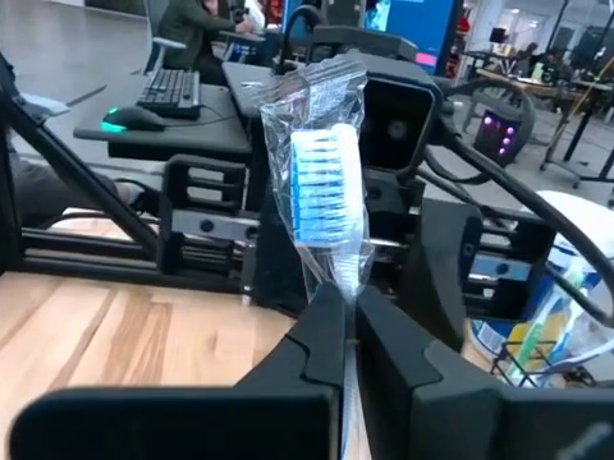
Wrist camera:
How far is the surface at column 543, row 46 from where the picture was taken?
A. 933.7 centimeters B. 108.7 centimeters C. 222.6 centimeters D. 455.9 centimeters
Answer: D
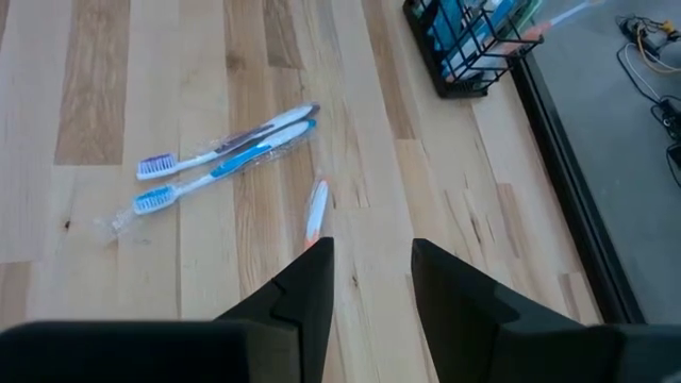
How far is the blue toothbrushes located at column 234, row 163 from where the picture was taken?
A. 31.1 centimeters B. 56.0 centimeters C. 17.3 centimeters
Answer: A
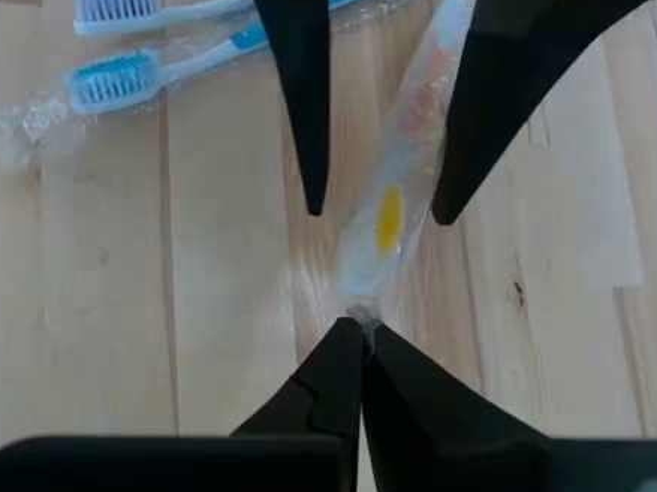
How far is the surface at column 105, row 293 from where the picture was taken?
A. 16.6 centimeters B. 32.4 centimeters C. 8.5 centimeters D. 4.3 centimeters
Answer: A
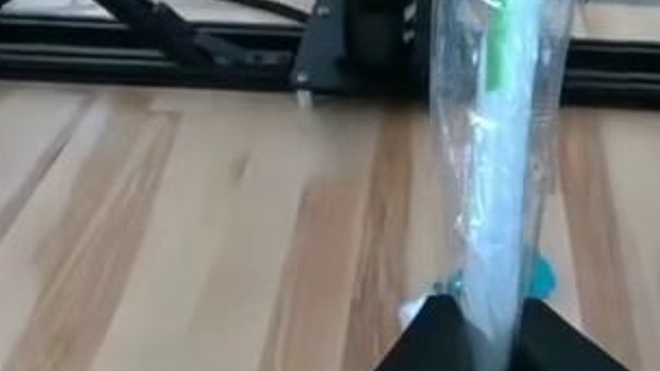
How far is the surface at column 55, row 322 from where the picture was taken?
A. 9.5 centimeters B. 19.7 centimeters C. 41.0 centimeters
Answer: C
